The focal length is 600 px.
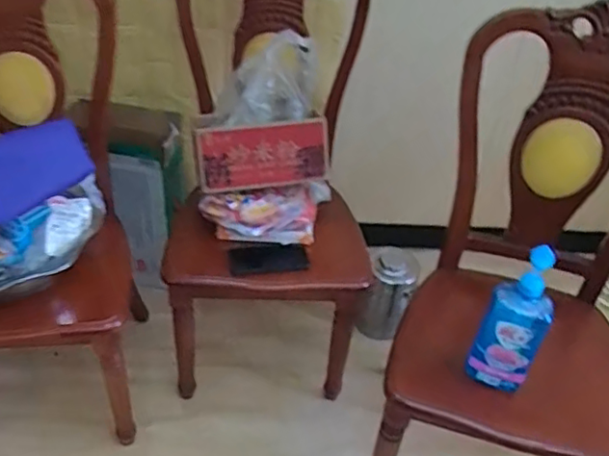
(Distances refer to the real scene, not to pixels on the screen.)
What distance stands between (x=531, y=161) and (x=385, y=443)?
24.26 inches

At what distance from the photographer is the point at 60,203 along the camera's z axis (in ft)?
3.58

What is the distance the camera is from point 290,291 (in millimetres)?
1235

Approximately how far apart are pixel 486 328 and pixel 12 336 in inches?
32.75

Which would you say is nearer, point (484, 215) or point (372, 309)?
point (484, 215)

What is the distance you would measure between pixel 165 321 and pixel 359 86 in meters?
0.95

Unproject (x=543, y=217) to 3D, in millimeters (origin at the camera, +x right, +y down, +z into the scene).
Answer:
(479, -20, 1234)

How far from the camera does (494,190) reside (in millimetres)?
1257

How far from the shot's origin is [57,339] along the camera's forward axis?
1.08m

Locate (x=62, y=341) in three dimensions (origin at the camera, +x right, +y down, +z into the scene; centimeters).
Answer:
(-45.0, 21.1, 108.7)

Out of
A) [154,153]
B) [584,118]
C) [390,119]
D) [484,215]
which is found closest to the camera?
[584,118]

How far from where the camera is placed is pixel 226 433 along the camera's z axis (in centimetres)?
141.6

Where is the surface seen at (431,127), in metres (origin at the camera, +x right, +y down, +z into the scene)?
(0.404, -0.322, 1.944)

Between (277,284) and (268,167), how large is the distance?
24.7 centimetres

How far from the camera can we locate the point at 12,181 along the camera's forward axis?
3.062ft

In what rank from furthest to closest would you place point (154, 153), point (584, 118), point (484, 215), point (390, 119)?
point (390, 119) > point (154, 153) > point (484, 215) > point (584, 118)

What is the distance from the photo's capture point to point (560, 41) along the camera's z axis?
1.08 m

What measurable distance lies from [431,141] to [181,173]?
829 millimetres

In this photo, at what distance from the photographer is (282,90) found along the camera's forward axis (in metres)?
1.23

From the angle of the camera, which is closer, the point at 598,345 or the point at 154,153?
the point at 598,345

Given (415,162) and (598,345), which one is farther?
(415,162)

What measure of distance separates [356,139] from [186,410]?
1.03 m

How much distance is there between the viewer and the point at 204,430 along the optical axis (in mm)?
1416
